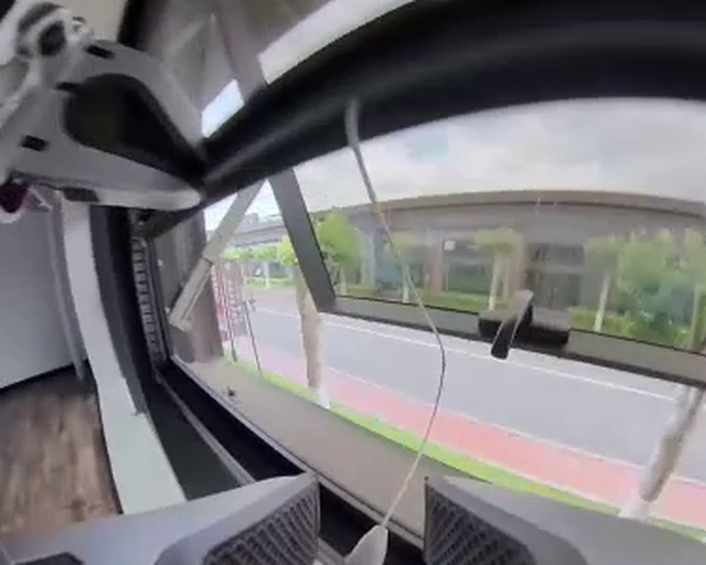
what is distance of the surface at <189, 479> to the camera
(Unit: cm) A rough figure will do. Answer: 40 centimetres.
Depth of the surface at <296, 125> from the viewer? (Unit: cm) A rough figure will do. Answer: 10 centimetres.
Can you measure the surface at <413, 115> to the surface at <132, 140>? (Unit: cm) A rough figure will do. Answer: 13 centimetres.
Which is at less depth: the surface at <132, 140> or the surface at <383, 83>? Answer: The surface at <383, 83>.
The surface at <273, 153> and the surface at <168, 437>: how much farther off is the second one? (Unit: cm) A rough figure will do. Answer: 28 centimetres.
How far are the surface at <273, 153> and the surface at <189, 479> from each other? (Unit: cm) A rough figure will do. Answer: 57 centimetres.
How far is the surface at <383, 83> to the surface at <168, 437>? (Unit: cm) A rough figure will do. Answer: 55 centimetres.
